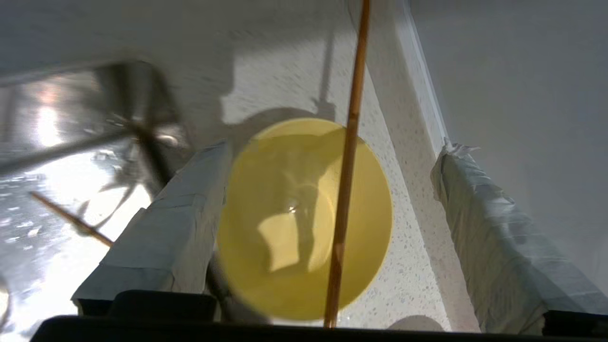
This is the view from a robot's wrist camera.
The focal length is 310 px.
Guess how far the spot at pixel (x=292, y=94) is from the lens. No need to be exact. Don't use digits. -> twenty-four centimetres
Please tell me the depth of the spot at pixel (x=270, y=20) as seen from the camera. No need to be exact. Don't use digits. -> twenty-three centimetres
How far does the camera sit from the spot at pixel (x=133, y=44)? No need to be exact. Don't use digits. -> nineteen centimetres
